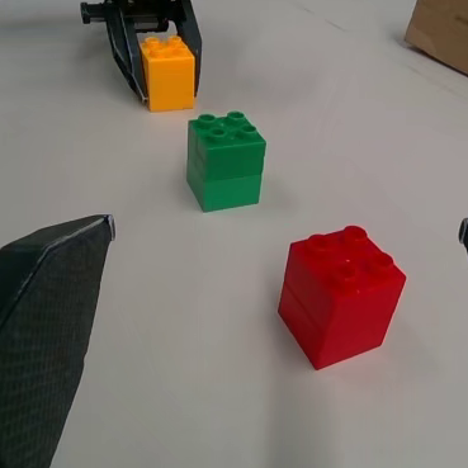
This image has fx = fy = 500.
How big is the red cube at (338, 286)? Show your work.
Actual size ≈ 4.6 cm
Endpoints: (320, 235), (363, 351)
Size in the image = √((363 - 320)² + (351 - 235)²) = 124 px
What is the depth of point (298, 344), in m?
0.19
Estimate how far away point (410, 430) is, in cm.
16.1
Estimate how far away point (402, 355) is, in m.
0.19
